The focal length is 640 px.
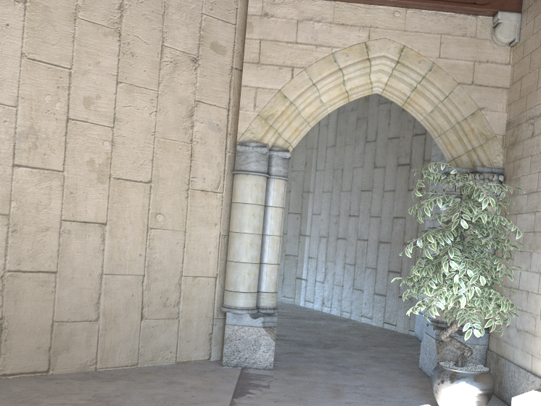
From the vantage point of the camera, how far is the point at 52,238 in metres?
4.31

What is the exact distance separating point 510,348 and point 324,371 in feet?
4.76

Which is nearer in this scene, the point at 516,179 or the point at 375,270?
the point at 516,179

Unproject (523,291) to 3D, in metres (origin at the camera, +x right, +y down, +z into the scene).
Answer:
(1.76, 0.62, 4.38)

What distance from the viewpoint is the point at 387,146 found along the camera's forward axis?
841 cm

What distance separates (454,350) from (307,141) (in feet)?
18.8

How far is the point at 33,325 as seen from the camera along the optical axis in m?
4.22

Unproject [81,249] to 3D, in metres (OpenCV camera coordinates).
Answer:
(-1.29, 0.32, 4.44)

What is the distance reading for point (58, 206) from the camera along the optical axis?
171 inches

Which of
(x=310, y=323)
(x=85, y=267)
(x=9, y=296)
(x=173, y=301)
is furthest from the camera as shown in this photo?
(x=310, y=323)

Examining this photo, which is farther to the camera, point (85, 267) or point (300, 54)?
point (300, 54)

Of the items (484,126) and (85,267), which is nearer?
(85,267)

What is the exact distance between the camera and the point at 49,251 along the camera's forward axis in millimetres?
4296

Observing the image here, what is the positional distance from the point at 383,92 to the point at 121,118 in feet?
6.97

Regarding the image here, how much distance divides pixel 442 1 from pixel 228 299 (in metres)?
2.85

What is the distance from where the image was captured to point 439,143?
533 centimetres

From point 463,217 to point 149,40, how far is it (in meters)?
2.58

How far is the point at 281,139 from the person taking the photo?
17.3ft

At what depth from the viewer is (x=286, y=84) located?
5.14m

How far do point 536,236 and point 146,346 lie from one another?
289cm

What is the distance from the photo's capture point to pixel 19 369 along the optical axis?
4.17 metres

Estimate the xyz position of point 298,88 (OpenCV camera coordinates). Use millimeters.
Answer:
(223, -898, 5140)

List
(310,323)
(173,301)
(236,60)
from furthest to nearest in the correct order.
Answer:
(310,323) > (236,60) > (173,301)
